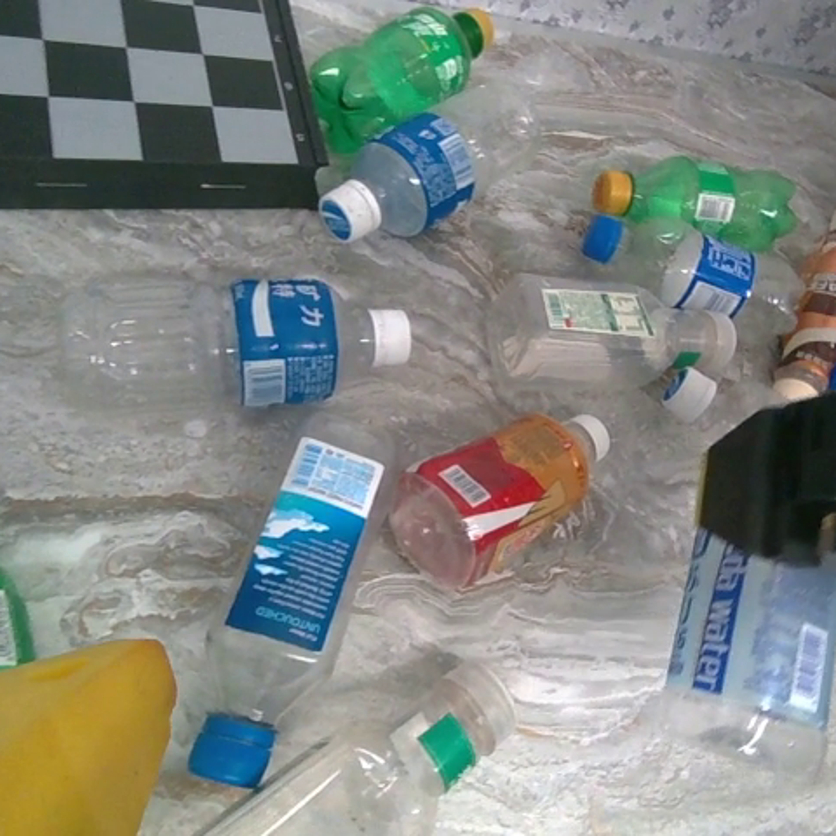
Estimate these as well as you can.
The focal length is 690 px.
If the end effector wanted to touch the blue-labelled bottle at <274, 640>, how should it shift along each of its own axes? Left: 3.7 inches, down: 5.0 inches, forward: 5.5 inches
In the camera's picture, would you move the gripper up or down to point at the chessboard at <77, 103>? Up
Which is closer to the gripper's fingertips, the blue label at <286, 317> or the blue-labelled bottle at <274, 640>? The blue-labelled bottle
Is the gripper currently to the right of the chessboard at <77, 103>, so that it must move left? Yes
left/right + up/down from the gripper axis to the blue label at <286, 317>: Left: 4.2 inches, down: 1.0 inches
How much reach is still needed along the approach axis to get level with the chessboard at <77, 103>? 12.6 inches
